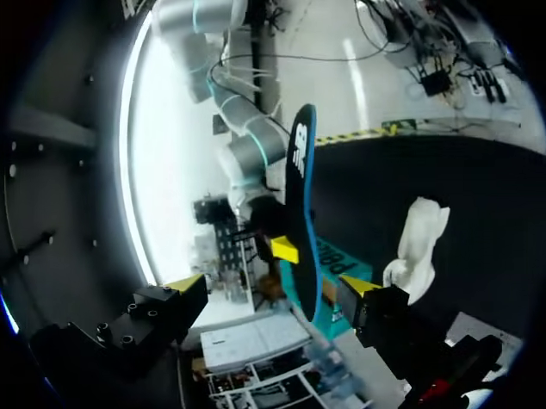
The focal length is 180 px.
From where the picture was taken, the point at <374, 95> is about 1.1 metres away.
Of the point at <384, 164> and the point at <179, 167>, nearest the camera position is the point at <384, 164>.
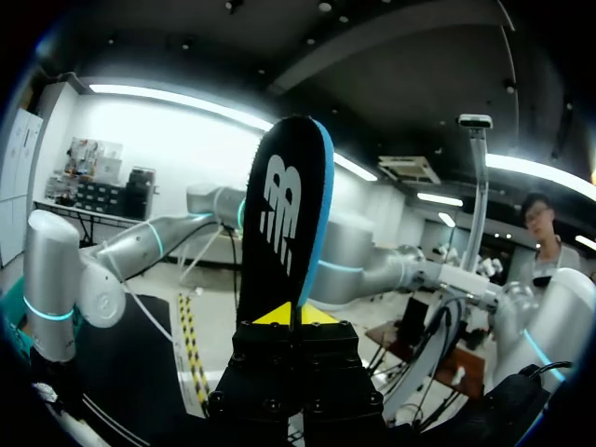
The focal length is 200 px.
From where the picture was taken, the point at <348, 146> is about 3.7 metres away.
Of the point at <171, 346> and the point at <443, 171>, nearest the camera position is the point at <171, 346>.
